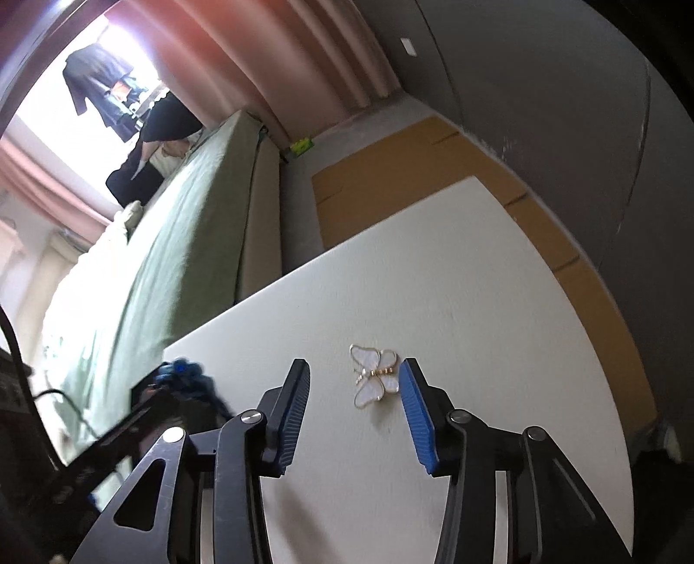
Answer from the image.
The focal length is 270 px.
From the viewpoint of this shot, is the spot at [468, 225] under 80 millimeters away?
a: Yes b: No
b

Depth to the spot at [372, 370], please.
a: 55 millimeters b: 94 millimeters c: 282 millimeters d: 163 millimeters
d

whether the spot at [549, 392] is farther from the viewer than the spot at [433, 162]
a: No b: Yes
a

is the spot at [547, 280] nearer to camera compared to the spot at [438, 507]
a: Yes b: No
b

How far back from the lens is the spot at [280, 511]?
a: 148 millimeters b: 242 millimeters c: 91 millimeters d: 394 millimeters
a

